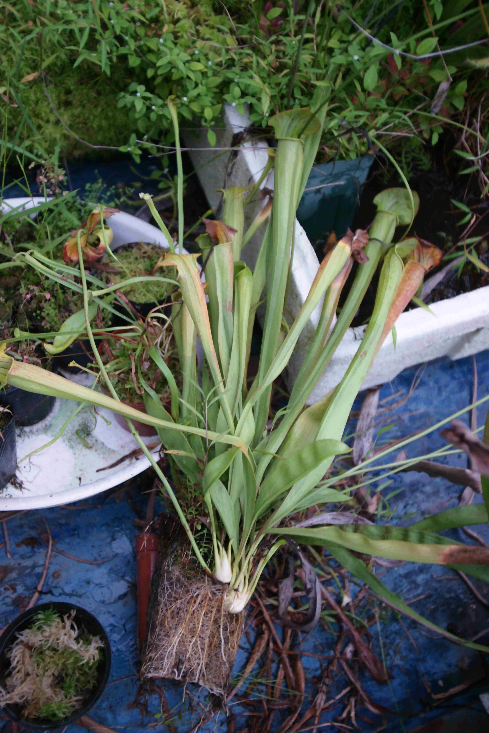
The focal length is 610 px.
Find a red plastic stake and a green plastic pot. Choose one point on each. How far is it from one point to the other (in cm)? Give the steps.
Red plastic stake: pixel (144, 576), depth ≈ 57.1 cm
Green plastic pot: pixel (333, 196), depth ≈ 61.2 cm
Difference across the image ≈ 41.0 cm
Depth difference = 61.2 - 57.1 = 4.1 cm
Total distance = √(difference across the image² + depth difference²) = √(41.0² + 4.1²) = 41.2 cm
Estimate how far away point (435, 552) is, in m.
0.424
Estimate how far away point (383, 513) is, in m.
0.640
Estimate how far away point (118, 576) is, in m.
0.596
